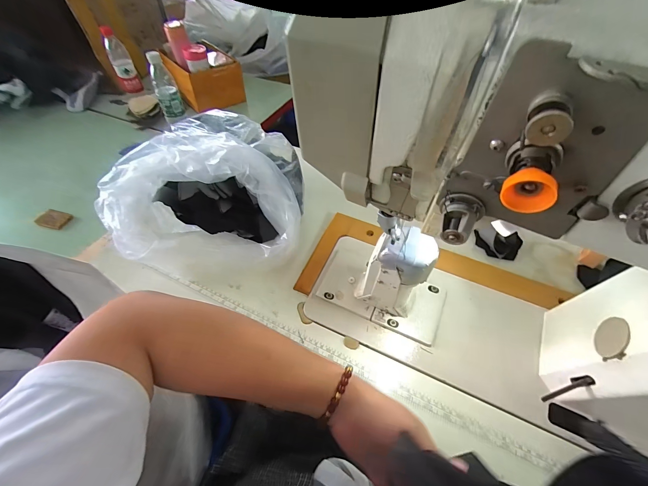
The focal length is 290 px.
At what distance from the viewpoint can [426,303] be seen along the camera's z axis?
47.1cm

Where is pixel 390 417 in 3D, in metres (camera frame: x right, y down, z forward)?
(0.061, 0.162, 0.266)

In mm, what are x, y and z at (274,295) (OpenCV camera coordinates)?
(-88, 93, 508)

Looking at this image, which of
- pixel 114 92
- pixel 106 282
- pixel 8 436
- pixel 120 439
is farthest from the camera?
pixel 114 92

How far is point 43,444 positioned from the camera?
0.547 ft

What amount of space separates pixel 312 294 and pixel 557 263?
1.529 feet

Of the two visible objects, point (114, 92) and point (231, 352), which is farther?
point (114, 92)

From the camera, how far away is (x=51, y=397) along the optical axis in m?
0.186

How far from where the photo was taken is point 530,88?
13.4 centimetres

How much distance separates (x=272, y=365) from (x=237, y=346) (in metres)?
0.040

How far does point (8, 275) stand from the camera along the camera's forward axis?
484 mm

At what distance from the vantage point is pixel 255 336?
0.911 feet

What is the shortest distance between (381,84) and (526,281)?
18.74 inches

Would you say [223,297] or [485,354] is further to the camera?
[223,297]

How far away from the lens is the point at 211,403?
55.8 centimetres

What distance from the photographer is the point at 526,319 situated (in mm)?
453

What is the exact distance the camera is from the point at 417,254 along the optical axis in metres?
0.331

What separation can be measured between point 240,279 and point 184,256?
3.99 inches

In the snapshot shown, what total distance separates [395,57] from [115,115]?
47.84 inches

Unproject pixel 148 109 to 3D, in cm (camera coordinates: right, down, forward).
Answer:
(-58.8, -44.7, 96.2)

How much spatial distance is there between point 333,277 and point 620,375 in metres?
0.368

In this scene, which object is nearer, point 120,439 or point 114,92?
point 120,439

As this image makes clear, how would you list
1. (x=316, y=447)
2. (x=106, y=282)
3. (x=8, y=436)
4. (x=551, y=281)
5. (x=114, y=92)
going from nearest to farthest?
(x=8, y=436) → (x=106, y=282) → (x=316, y=447) → (x=551, y=281) → (x=114, y=92)
